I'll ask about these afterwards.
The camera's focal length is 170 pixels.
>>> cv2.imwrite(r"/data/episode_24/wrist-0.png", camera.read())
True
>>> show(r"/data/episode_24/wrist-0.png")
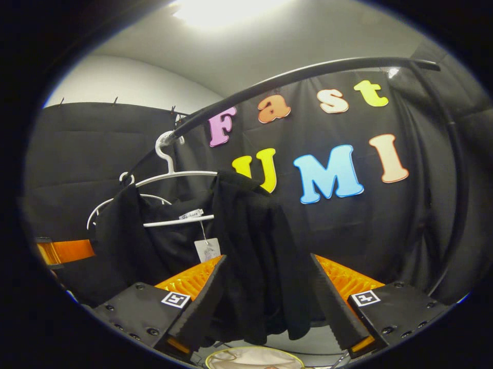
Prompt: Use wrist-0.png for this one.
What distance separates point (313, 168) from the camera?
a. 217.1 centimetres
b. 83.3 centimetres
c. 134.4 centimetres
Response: b. 83.3 centimetres

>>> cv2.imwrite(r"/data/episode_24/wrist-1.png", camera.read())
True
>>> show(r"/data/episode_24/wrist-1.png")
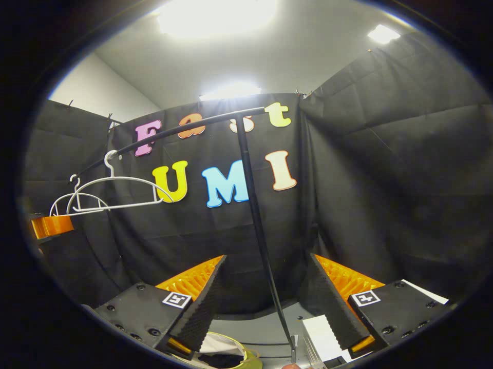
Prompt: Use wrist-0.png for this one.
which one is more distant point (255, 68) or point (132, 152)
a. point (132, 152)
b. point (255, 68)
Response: b. point (255, 68)

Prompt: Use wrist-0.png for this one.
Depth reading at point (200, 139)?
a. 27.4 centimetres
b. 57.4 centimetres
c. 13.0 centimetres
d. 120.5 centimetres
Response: d. 120.5 centimetres

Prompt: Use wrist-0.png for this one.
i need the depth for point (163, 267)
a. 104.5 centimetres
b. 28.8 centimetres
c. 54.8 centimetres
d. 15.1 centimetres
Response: b. 28.8 centimetres

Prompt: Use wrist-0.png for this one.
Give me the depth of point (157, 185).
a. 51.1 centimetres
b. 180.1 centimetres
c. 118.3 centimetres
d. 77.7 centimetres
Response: c. 118.3 centimetres

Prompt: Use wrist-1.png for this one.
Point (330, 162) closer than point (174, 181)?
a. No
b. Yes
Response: b. Yes

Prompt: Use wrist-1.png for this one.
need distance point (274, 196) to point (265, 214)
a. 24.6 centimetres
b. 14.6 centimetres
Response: b. 14.6 centimetres

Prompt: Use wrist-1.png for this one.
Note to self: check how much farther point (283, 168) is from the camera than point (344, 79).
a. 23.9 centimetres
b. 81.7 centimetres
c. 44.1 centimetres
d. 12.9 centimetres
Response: c. 44.1 centimetres

